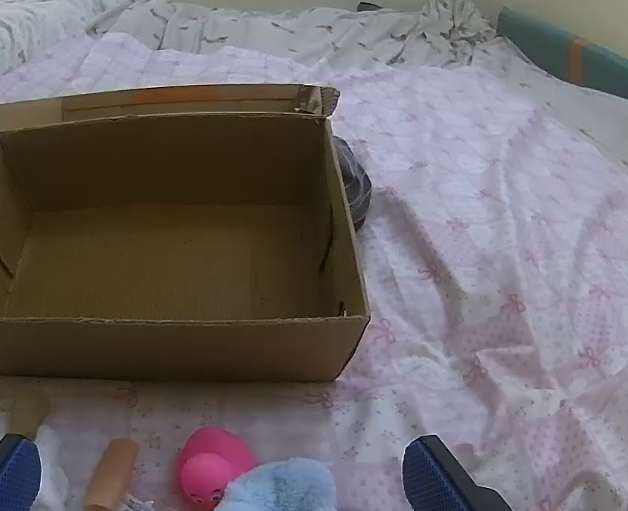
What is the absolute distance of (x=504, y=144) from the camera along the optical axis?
0.654m

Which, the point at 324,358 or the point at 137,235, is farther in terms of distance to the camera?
the point at 137,235

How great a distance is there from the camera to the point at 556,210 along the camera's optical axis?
53.2cm

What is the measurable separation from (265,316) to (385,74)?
78.5cm

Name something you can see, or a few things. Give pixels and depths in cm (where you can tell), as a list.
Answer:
- white sock (50, 484)
- tan tube (113, 478): 22.0 cm
- pink rubber duck (214, 466): 21.7 cm

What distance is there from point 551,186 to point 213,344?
55.4 centimetres

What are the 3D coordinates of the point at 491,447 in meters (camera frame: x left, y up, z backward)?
(-0.120, -0.118, -0.264)

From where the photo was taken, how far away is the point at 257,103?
518mm

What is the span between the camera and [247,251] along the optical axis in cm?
39.7

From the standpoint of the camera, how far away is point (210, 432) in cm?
24.4

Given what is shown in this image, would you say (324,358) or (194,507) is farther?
(324,358)

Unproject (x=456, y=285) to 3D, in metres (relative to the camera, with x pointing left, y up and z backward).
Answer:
(-0.130, -0.024, -0.401)

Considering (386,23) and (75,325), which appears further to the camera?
(386,23)

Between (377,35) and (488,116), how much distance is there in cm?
72.5

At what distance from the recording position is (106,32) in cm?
91.3

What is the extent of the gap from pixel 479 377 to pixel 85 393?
286 mm

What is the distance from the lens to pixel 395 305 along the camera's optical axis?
394 mm

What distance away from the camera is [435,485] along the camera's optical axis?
92 millimetres
